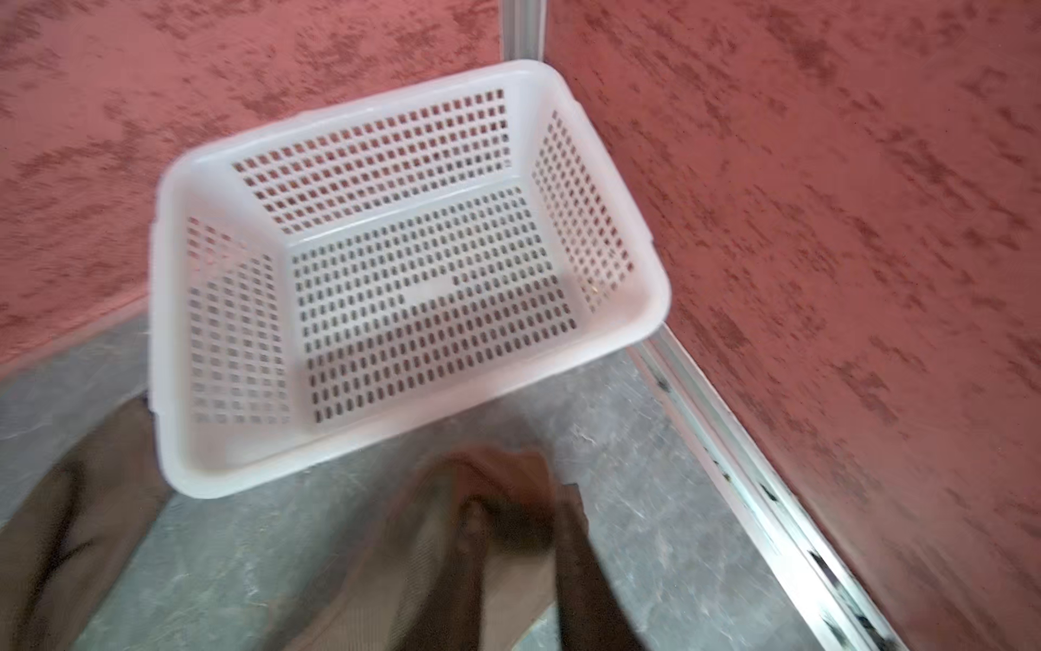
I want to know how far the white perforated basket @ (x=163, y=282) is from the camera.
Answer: Approximately 10.3 inches
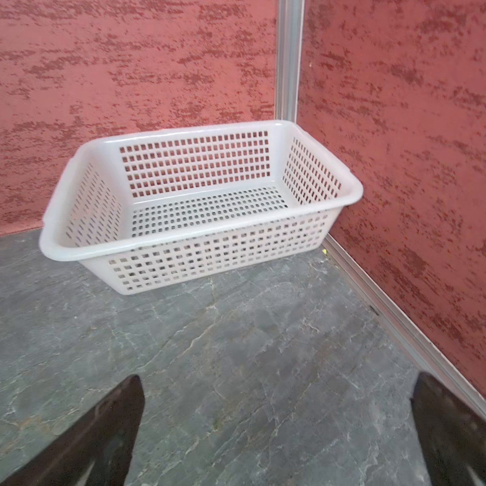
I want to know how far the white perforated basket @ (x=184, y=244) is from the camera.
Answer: Approximately 11.4 inches
